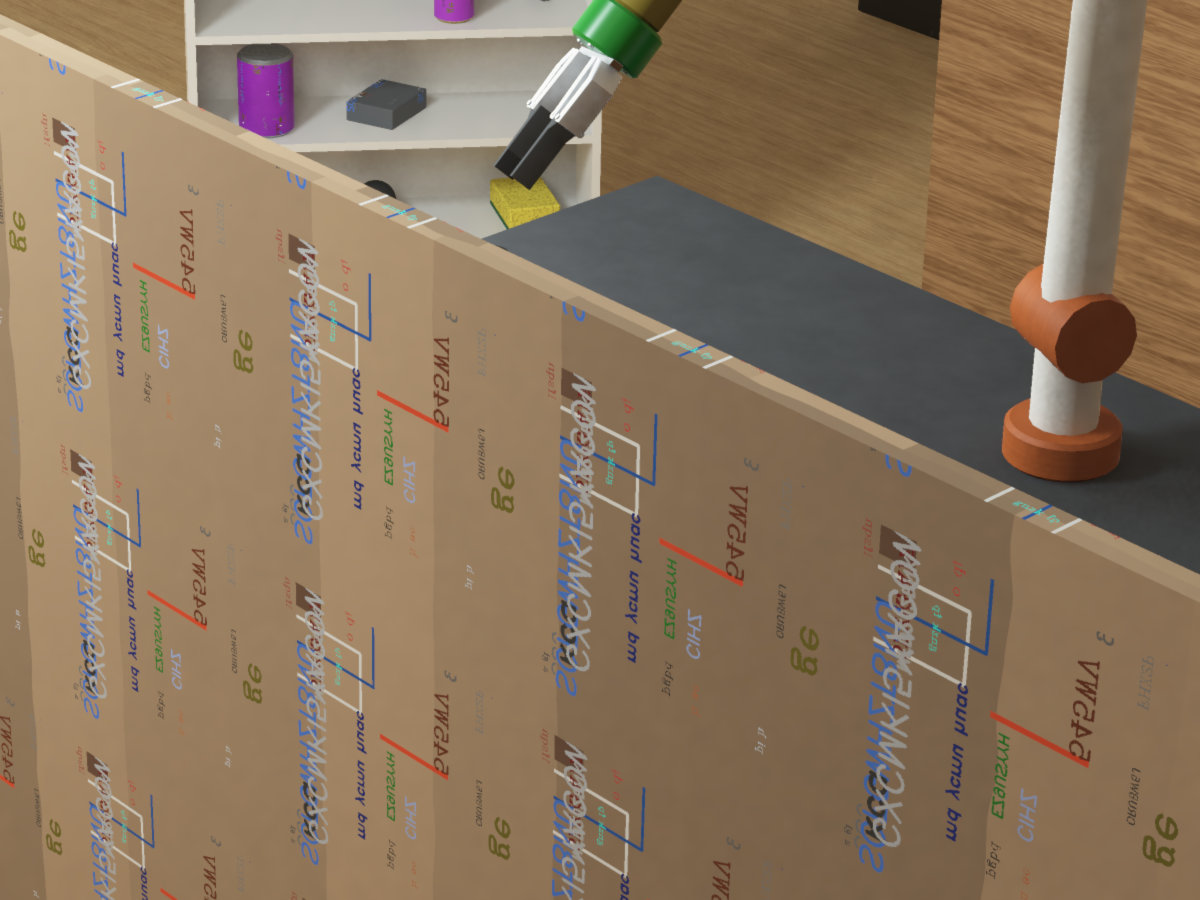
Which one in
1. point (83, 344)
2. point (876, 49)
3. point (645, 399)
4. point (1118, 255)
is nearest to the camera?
point (645, 399)

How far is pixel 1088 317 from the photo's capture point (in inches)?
110.84

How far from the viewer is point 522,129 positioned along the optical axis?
263.9 centimetres

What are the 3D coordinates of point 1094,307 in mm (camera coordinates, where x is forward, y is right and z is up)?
(2813, 395, 114)

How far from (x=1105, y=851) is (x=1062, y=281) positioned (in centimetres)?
122.6

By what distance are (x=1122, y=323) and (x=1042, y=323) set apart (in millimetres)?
64

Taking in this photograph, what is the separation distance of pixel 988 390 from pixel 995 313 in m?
1.821

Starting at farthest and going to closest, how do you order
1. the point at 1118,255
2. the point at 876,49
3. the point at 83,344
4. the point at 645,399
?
1. the point at 876,49
2. the point at 1118,255
3. the point at 83,344
4. the point at 645,399

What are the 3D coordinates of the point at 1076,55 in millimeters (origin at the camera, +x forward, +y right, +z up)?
(2741, 371, 307)

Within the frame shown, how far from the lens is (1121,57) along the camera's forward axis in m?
2.730

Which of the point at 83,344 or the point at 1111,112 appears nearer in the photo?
the point at 83,344

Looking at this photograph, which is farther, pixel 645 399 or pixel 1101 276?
pixel 1101 276

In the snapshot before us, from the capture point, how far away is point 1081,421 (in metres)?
2.875

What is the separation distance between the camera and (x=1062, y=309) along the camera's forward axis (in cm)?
282.0

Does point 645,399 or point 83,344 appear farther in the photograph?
point 83,344

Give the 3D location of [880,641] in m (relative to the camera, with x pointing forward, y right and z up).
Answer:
(1.715, 0.137, -0.093)

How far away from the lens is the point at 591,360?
1.813 metres

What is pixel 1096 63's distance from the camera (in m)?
2.732

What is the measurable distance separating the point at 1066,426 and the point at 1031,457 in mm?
38

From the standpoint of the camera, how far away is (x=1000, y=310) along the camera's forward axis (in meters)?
4.822

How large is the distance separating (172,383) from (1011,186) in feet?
9.067

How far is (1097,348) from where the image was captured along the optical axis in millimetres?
2832

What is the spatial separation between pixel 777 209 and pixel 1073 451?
8.066 ft
